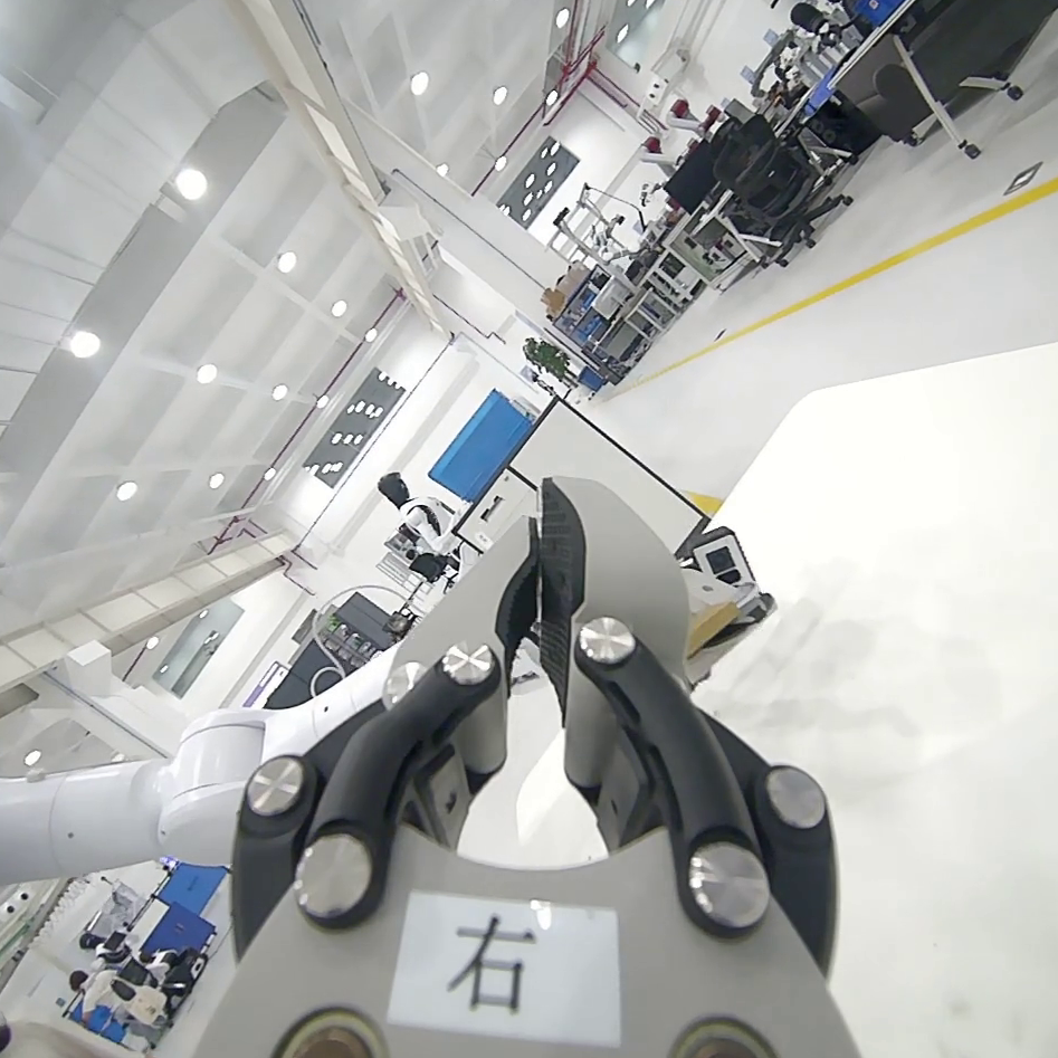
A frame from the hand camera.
Work out how long the white label at (482, 965) is. I need it in inches. Round it.
=> 1
How far off is the white label at (482, 965) from whoever took this picture, in inches? Round it.
=> 2
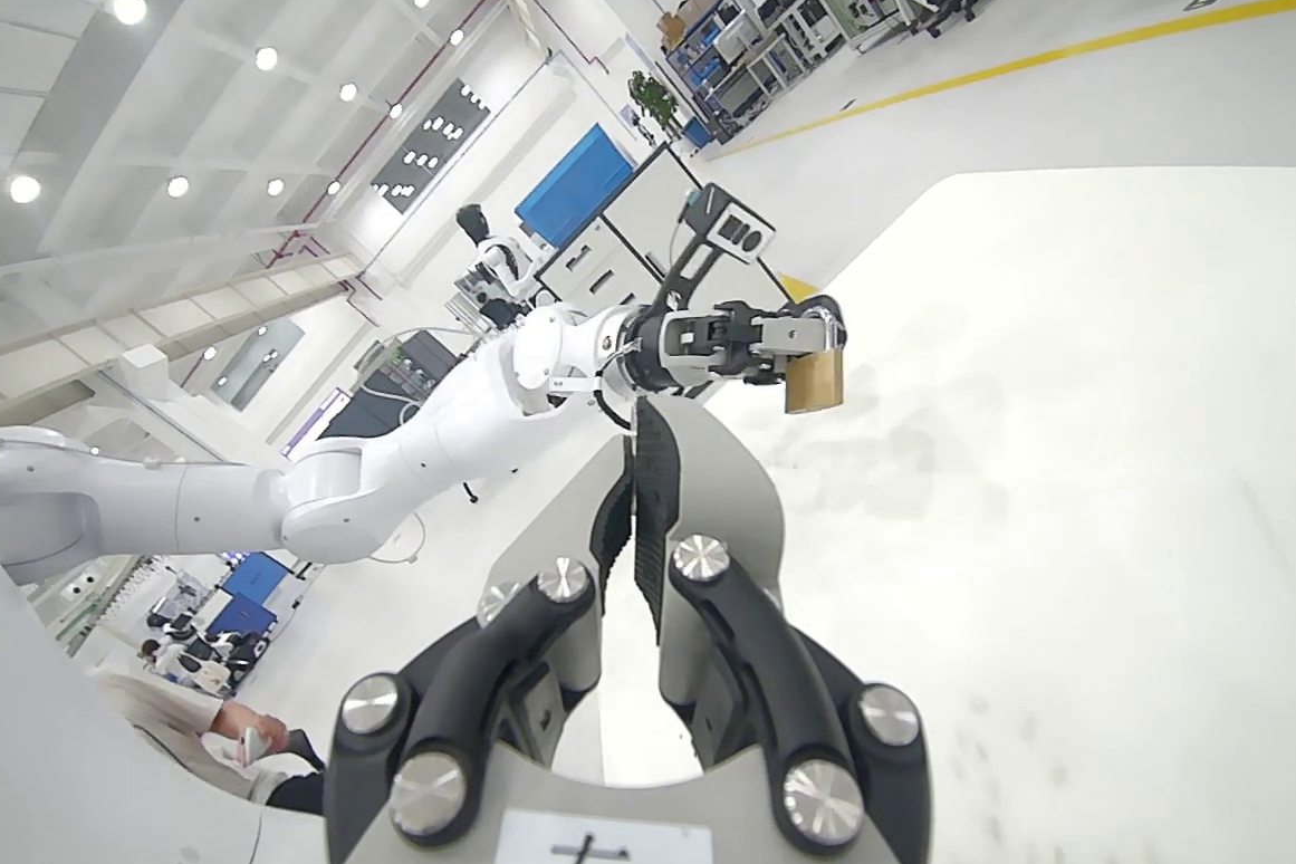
How far off is the small brass padlock from whoever took this picture, in inches? Round it.
=> 13
